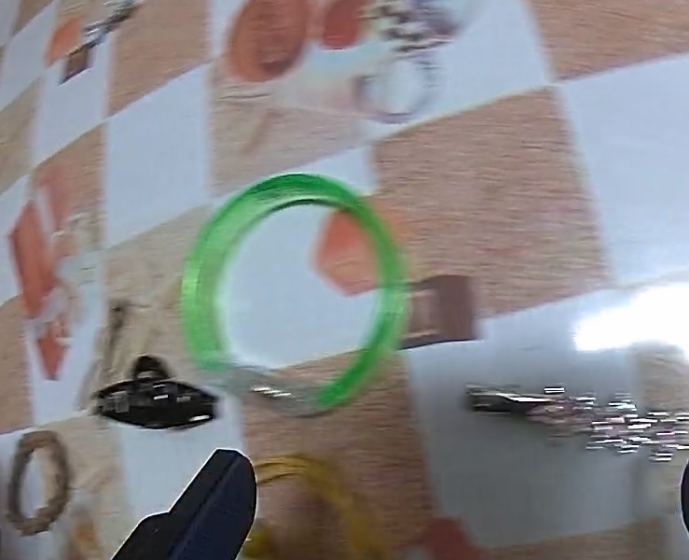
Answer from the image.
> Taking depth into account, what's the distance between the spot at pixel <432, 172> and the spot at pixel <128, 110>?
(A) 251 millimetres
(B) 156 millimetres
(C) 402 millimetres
(B) 156 millimetres
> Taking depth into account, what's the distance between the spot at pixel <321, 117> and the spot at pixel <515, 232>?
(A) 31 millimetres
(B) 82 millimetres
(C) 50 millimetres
(B) 82 millimetres
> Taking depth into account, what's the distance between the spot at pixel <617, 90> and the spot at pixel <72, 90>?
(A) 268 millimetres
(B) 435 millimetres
(A) 268 millimetres
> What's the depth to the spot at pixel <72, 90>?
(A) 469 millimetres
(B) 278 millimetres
(B) 278 millimetres
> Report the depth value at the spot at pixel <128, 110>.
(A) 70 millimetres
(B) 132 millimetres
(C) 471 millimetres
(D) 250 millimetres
(D) 250 millimetres
